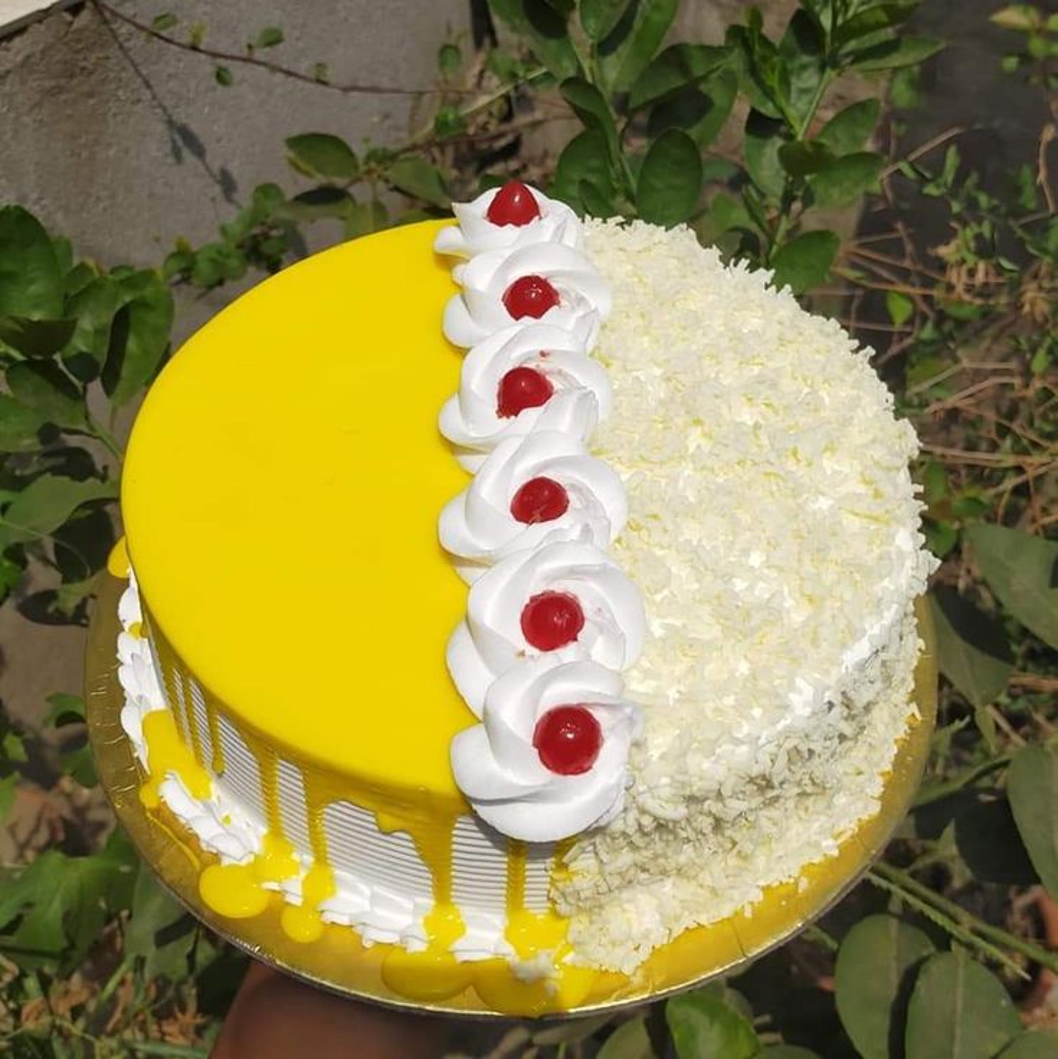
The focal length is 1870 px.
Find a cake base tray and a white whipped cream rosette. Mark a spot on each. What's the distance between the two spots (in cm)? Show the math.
Cake base tray: at (488, 989), depth ~ 51.3 cm
White whipped cream rosette: at (529, 582), depth ~ 49.2 cm
Offset in the image plane ~ 11.3 cm
Depth offset = 51.3 - 49.2 = 2.1 cm
Total distance = sqrt(offset in the image plane**2 + depth offset**2) = sqrt(11.3**2 + 2.1**2) = 11.5 cm
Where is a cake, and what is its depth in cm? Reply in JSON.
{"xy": [516, 593], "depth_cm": 49.2}
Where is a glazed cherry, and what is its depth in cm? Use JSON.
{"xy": [567, 740], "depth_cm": 47.0}
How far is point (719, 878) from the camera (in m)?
0.528
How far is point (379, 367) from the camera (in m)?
0.572
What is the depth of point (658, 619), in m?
0.507
